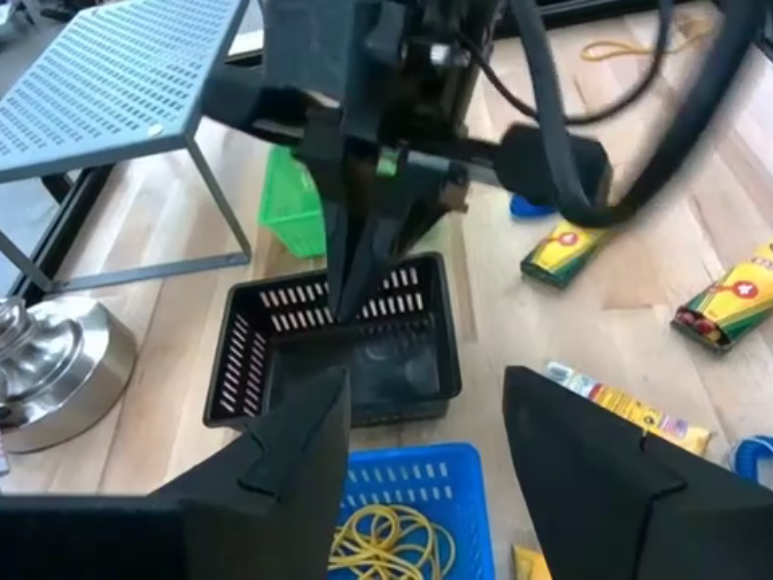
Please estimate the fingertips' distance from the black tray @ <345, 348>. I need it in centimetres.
28.0
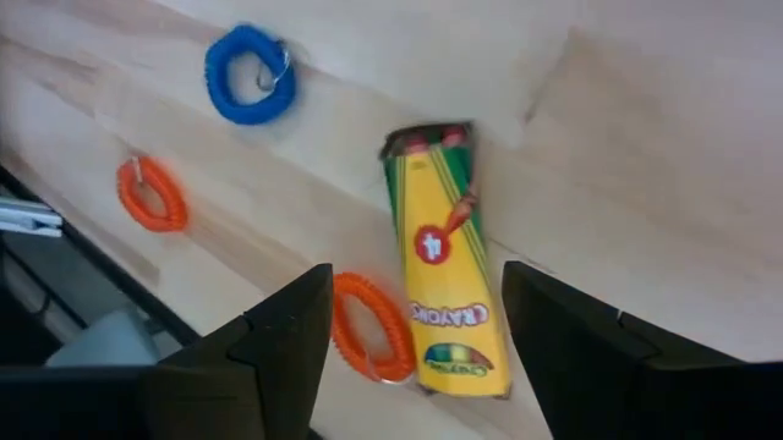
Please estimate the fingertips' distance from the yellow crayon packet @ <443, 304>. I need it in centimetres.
4.3
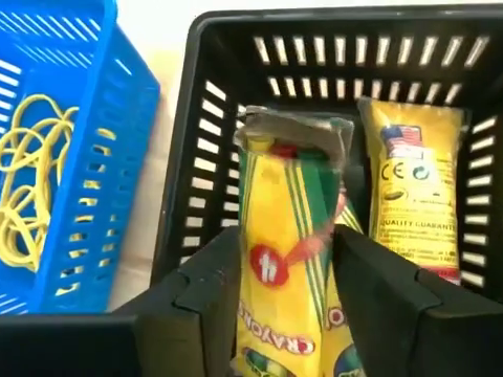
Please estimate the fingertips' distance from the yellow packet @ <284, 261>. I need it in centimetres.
1.3
